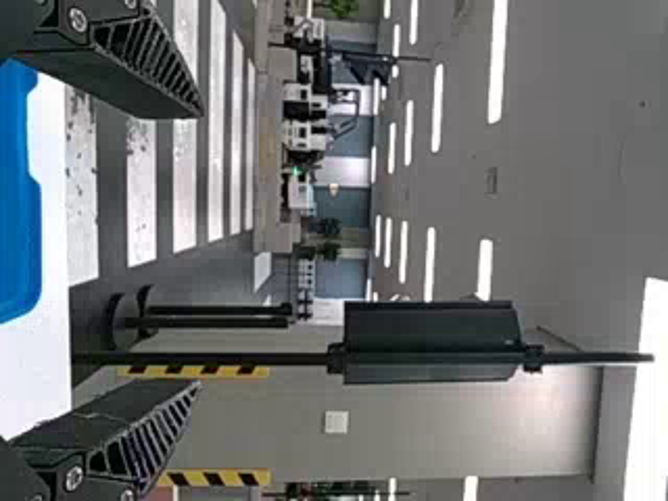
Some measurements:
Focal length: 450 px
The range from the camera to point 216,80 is 13.5 ft.
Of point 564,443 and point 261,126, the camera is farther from point 261,126.
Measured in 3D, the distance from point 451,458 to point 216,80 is 11.7 ft.
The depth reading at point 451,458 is 8.0 ft.
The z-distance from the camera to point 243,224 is 18.2 ft.
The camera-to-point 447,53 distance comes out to 18.8 ft.
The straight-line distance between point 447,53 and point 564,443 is 16.1 ft.
